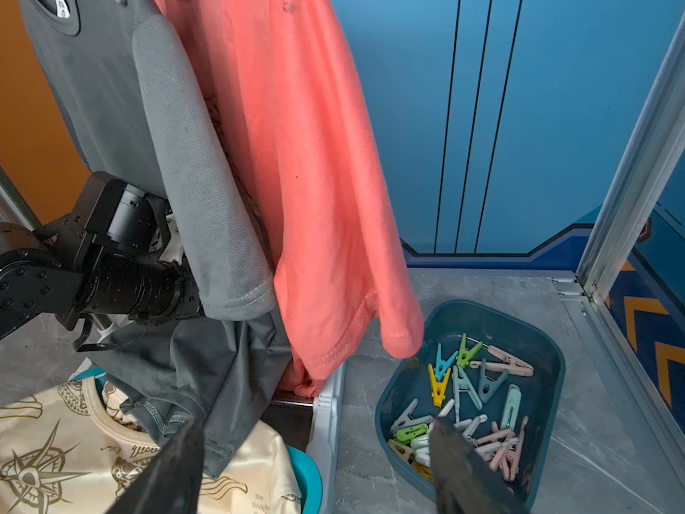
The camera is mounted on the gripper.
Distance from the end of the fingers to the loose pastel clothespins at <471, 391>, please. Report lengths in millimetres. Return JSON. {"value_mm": 443}
